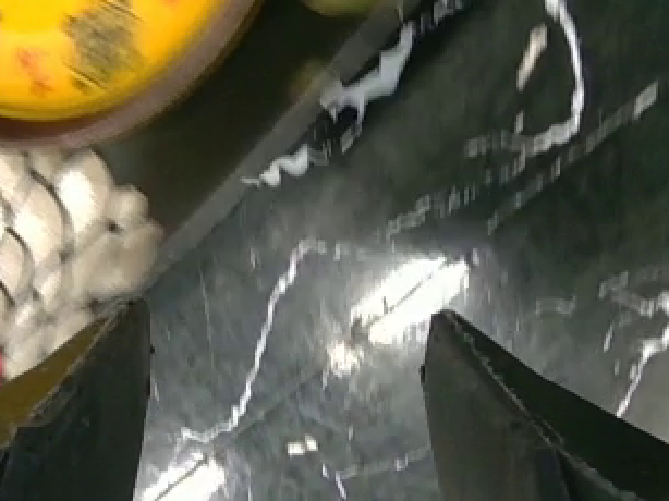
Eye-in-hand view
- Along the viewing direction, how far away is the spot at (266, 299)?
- Roughly 217 millimetres.
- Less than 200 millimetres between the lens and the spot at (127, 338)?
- Yes.
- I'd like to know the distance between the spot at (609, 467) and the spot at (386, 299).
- Roughly 126 millimetres.
